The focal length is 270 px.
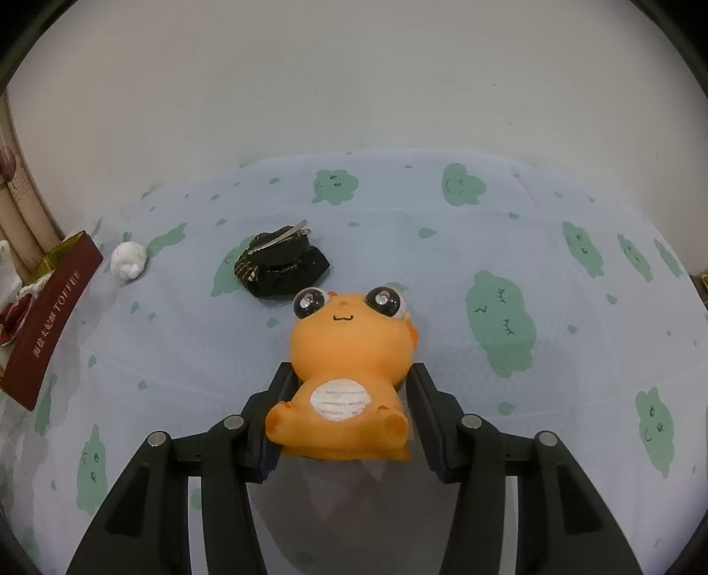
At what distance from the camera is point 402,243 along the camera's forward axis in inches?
7.35

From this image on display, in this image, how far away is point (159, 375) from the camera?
0.134m

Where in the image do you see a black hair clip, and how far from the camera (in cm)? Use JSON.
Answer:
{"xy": [283, 266], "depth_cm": 16.1}

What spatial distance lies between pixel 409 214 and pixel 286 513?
21.4 centimetres

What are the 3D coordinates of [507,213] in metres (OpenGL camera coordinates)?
(0.134, 0.076, -0.201)

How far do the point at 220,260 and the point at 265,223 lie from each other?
0.053 metres

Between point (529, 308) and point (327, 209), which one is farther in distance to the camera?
point (327, 209)

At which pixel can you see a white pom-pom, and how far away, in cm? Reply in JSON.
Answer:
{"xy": [128, 262], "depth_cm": 18.9}

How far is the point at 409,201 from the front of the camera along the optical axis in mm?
221

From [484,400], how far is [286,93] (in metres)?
0.348

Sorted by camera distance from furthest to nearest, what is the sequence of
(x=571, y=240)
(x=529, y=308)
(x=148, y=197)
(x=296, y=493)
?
(x=148, y=197) > (x=571, y=240) > (x=529, y=308) > (x=296, y=493)

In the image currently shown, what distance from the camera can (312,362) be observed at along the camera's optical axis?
0.299 ft

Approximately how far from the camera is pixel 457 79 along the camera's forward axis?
20.2 centimetres

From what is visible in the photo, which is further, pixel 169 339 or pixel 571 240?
pixel 571 240

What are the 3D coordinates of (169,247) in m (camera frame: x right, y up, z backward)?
(-0.184, 0.054, -0.224)

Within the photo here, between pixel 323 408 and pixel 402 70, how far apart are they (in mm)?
312

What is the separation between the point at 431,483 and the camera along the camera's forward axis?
0.091m

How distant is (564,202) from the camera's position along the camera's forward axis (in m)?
0.209

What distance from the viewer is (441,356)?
0.130m

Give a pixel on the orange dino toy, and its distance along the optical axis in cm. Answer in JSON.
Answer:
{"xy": [350, 354], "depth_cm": 8.9}

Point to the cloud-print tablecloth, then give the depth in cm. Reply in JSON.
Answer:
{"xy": [443, 248], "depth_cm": 18.0}
